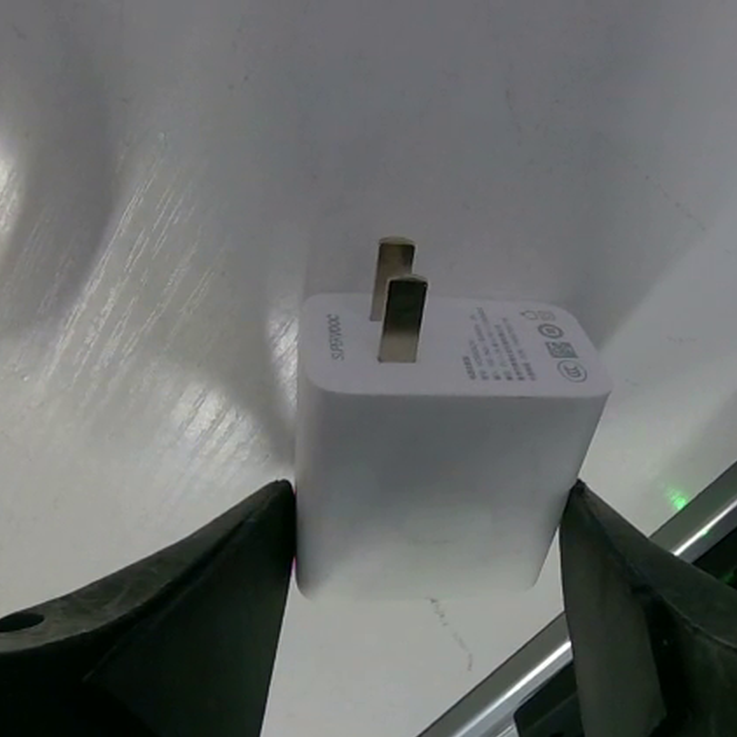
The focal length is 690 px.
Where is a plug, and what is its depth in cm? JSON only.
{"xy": [449, 411], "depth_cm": 11.7}
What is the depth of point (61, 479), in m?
0.147
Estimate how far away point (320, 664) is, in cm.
21.2
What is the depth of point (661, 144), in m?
0.125
